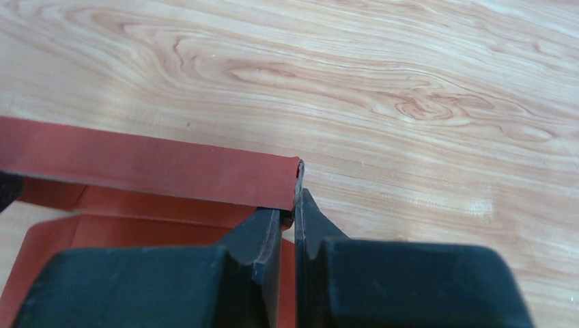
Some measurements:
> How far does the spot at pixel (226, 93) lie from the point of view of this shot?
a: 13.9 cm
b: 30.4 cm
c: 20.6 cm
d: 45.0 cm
c
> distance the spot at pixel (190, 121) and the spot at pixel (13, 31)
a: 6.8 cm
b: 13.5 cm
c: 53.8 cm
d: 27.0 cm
b
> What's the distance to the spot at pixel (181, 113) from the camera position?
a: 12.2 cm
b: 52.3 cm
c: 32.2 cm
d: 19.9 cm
d
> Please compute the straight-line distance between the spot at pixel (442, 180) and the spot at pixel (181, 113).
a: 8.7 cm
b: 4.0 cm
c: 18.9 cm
c
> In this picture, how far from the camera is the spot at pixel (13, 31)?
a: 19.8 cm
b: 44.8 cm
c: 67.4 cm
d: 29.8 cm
a
